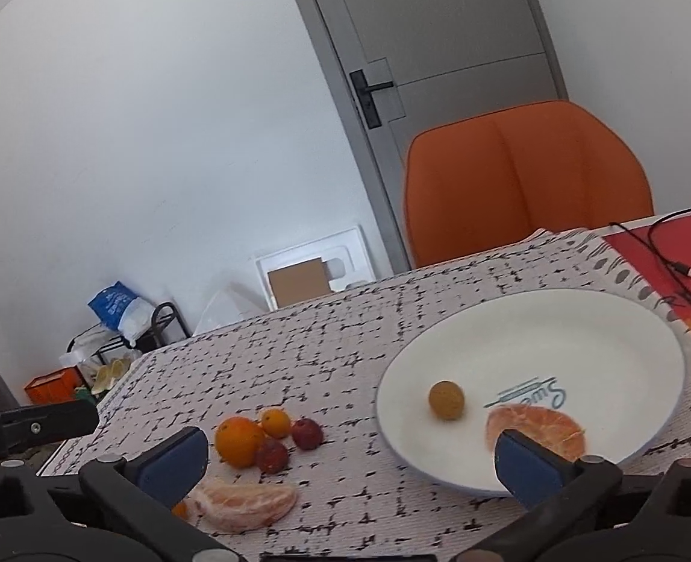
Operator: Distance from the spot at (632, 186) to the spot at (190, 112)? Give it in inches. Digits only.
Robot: 64.1
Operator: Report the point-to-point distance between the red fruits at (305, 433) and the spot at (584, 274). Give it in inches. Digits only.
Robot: 12.3
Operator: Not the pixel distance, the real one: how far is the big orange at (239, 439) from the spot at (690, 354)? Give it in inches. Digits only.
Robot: 13.4
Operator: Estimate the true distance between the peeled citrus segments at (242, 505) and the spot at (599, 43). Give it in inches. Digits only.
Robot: 58.8
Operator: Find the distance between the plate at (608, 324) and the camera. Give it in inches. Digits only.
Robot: 11.4
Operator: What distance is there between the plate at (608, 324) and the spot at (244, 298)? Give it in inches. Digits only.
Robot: 68.9
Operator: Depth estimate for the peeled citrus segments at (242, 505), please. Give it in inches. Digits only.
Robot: 10.3
